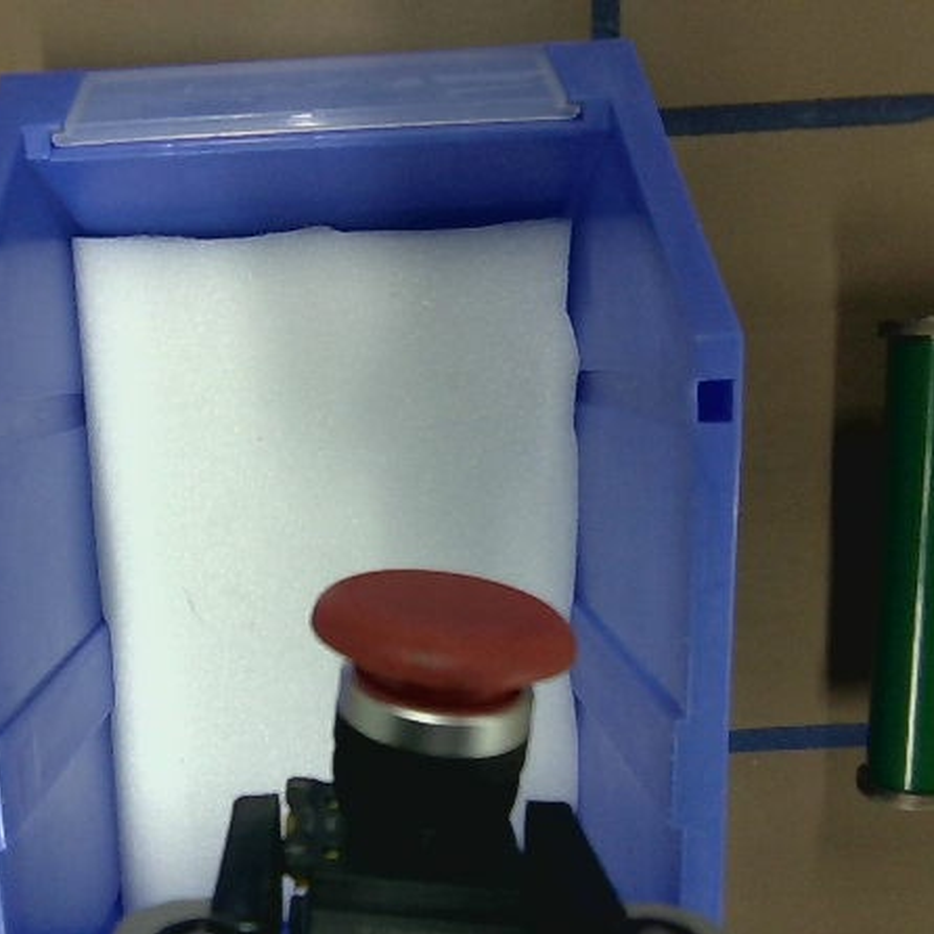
the depth move for the red button to reach the white foam, relative to the camera, is farther
The white foam is the target; the vertical direction the red button needs to travel in the image is up.
